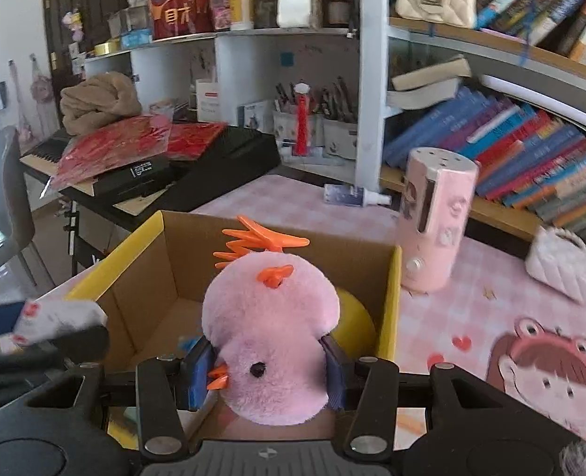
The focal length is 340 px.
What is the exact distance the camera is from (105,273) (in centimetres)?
26.0

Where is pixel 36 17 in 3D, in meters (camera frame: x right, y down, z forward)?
(-1.676, -1.561, 1.527)

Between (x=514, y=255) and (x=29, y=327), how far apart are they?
24.64 inches

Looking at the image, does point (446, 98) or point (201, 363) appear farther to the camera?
point (446, 98)

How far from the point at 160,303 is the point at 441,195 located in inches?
12.65

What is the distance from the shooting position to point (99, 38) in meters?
1.357

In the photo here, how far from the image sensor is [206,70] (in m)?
1.084

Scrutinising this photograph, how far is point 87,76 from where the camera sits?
111.3 cm

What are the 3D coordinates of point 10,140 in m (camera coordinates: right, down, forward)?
(-1.078, -0.405, 0.989)

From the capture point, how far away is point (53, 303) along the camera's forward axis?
158 millimetres

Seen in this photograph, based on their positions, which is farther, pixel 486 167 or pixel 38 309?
pixel 486 167

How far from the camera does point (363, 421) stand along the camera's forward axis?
63 millimetres

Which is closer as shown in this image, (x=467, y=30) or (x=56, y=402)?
(x=56, y=402)

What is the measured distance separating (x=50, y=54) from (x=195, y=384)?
2.645 metres

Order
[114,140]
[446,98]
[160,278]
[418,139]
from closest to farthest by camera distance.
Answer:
[160,278]
[446,98]
[418,139]
[114,140]

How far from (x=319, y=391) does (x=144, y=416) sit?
6.6 centimetres

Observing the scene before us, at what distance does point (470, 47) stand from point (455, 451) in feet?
2.136

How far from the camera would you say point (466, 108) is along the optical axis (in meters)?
0.526

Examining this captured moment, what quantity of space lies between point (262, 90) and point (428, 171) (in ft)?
2.226

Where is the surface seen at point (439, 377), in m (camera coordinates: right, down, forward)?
(0.039, 0.035, 0.080)

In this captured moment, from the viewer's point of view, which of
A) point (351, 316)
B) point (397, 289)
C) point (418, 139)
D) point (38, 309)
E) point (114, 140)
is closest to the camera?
point (38, 309)

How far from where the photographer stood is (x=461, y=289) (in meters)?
0.419

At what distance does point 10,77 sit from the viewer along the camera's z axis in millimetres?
1569
